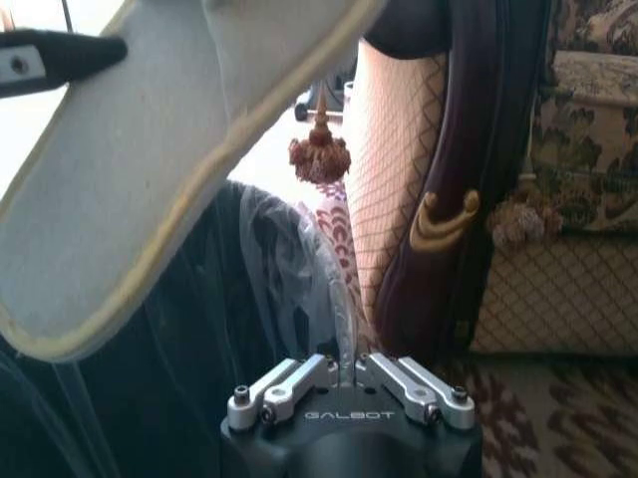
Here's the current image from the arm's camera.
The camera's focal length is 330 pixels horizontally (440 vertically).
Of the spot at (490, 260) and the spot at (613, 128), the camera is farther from the spot at (490, 260).
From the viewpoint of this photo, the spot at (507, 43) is 0.43 m away.
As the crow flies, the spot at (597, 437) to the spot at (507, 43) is 0.55 m.
